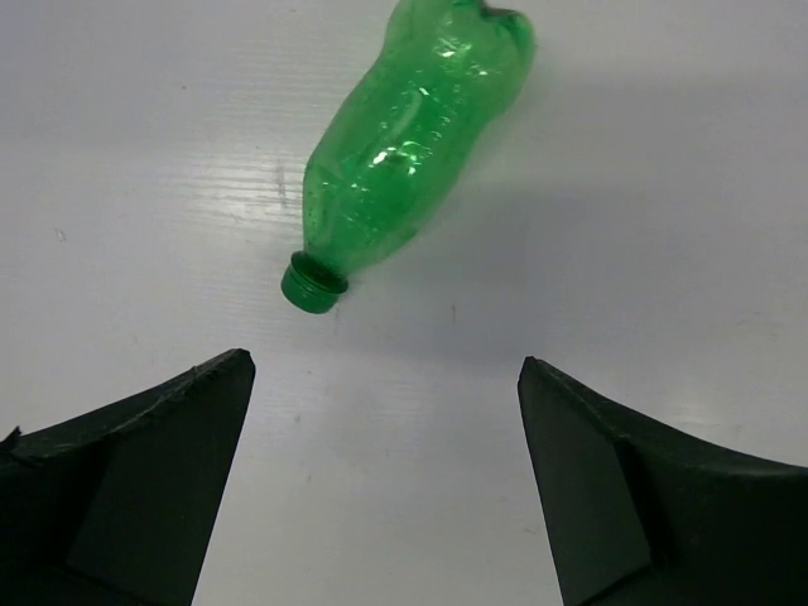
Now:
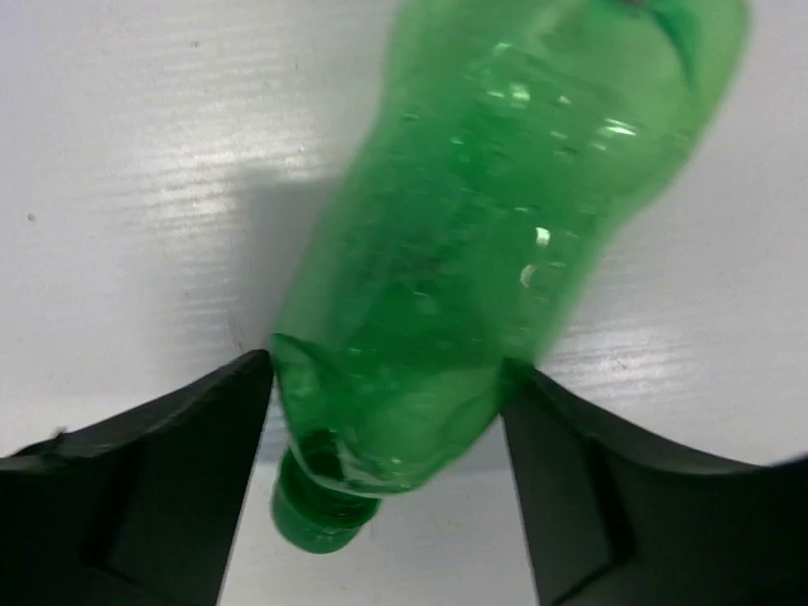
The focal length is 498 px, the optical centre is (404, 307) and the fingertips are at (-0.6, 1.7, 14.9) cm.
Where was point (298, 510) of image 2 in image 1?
[297, 271]
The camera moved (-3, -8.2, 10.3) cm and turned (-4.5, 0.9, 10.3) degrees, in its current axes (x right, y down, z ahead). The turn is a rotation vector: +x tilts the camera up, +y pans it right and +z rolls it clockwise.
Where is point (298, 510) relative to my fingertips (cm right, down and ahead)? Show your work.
Match in image 1: (297, 271)
Lens distortion: small
Without the rotation = (297, 271) rotated by (4.5, -0.9, -10.3) degrees = (280, 252)
Parallax in y = 252 - 510 = -258 px
Pixels from centre = 252 - 307 = -55 px
Depth = (focal length * move down - pixels from centre * move ahead) / parallax = (498 * (-8.2) - (-55) * 10.3) / (-258) = (-4083.6 - (-566.5)) / (-258) = -3517.1 / (-258) = 13.6 cm
Right of the camera = (x - centre x) * depth / focal length = (298 - 404) * 13.6 / 498 = -2.9 cm
Down from the camera = (y - centre y) * depth / focal length = (510 - 307) * 13.6 / 498 = 5.5 cm
Offset = (right, down, depth) - fingertips = (-2.9, 5.5, 13.6) - (-0.6, 1.7, 14.9) = (-2.3, 3.8, -1.3) cm
Between the fingers? maybe
